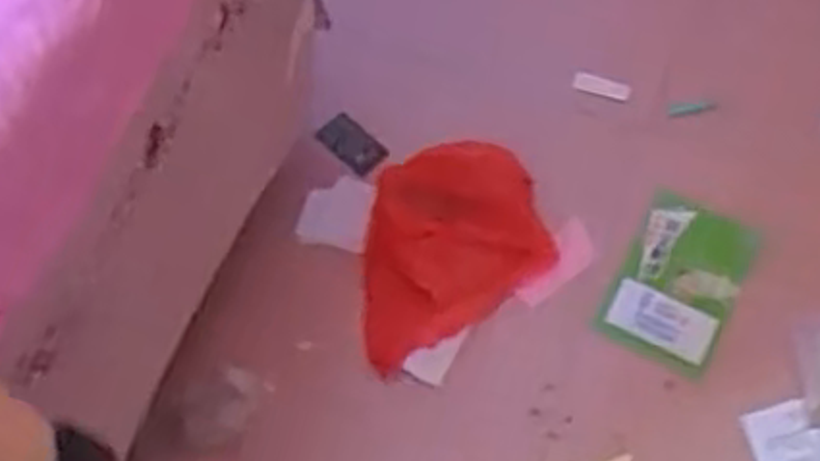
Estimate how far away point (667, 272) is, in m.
1.571
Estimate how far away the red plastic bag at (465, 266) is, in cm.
156.8
